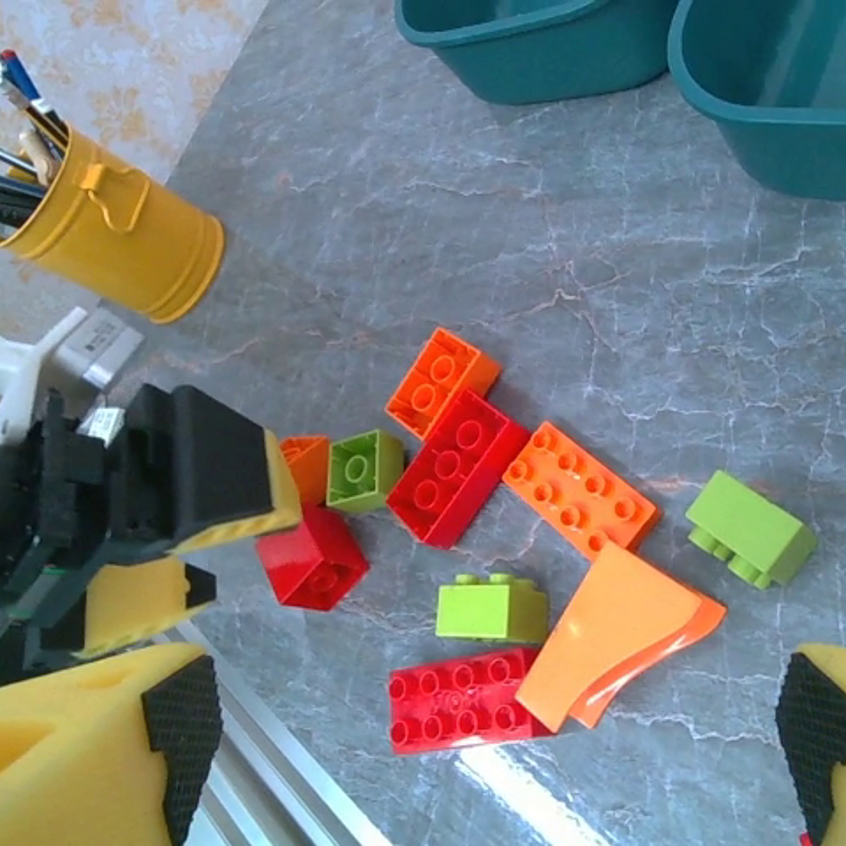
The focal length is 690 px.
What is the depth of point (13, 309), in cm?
60.4
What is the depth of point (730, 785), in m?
0.220
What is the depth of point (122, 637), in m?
0.289
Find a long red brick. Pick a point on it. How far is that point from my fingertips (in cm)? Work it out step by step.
Where the fingertips would meet: pixel (498, 676), depth ~ 9.3 cm
Long red brick: pixel (464, 697), depth ~ 26.0 cm
Forward = object depth - fingertip depth = 26.0 - 9.3 = 16.7 cm
Right of the fingertips ~ -1.2 cm
Down from the fingertips ~ 7.1 cm
Distance = sqrt(forward**2 + right**2 + down**2) = sqrt(16.7**2 + (-1.2)**2 + 7.1**2) = 18.2 cm
